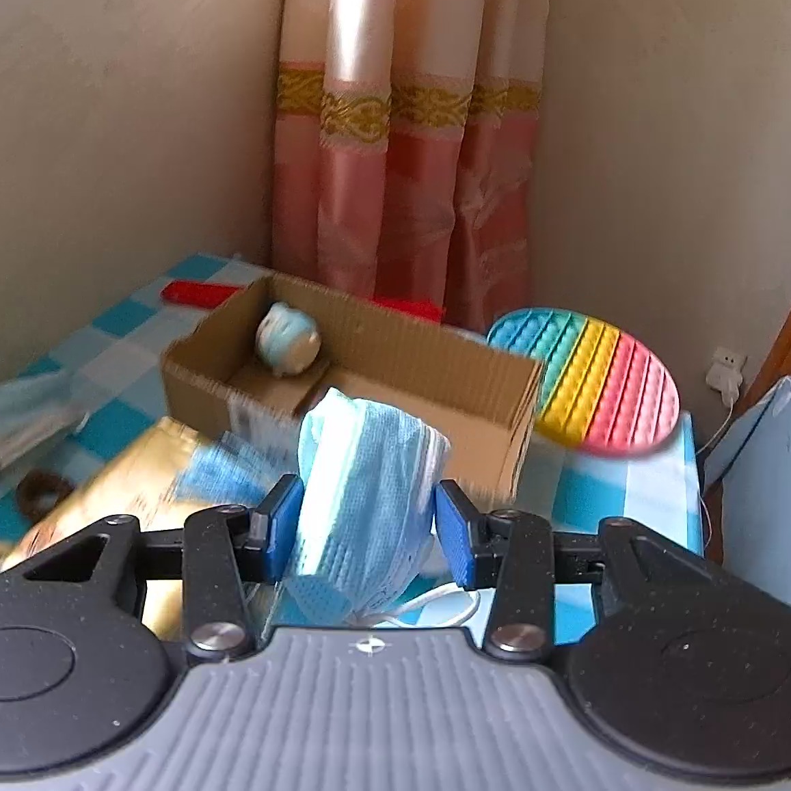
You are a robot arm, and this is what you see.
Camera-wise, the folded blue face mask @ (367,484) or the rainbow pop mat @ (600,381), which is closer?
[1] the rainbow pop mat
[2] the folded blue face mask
[2]
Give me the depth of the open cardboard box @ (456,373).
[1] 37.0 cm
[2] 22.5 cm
[1]
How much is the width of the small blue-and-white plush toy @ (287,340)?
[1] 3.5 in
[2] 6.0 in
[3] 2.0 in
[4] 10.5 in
[3]
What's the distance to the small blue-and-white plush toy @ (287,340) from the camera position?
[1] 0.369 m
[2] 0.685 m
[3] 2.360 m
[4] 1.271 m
[1]
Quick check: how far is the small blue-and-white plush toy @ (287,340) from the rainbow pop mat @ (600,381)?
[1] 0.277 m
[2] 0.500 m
[1]
